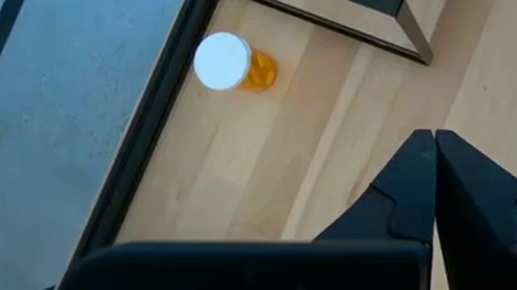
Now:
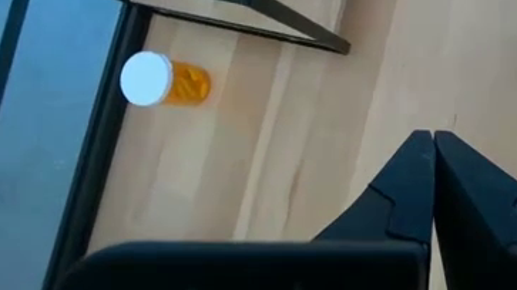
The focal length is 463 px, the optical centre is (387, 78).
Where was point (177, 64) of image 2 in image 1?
[252, 50]
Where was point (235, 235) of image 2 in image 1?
[284, 233]
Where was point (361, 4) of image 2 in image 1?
[449, 17]
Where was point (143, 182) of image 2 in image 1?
[191, 164]
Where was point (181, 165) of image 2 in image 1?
[235, 153]
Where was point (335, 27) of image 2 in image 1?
[430, 39]
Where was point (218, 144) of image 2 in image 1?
[277, 137]
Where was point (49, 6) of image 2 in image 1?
out of view
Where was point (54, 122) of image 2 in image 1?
[60, 71]
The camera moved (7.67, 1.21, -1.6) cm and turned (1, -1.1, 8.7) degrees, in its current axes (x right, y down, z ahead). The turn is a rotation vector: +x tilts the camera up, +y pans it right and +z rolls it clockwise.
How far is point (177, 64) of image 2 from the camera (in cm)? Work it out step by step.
Match in image 1: (252, 50)
Lens distortion: small
With the camera's turn undone = (252, 50) rotated by (-1, 1.1, -8.7) degrees = (260, 78)
Parallax in x = 260 − 177 = 83 px
Pixels from centre = 260 − 387 = -127 px
Depth = (focal length × move right − pixels from centre × move ahead) ÷ parallax = (463 × 7.67 − (-127) × (-1.6)) ÷ 83 = (3551.21 − 203.2) ÷ 83 = 3348.01 ÷ 83 = 40.3 cm
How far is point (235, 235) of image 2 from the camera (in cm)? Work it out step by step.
Match in image 1: (284, 233)
Lens distortion: small
With the camera's turn undone = (284, 233) rotated by (-1, 1.1, -8.7) degrees = (318, 255)
Parallax in x = 318 − 235 = 83 px
Pixels from centre = 318 − 387 = -69 px
Depth = (focal length × move right − pixels from centre × move ahead) ÷ parallax = (463 × 7.67 − (-69) × (-1.6)) ÷ 83 = (3551.21 − 110.4) ÷ 83 = 3440.81 ÷ 83 = 41.5 cm
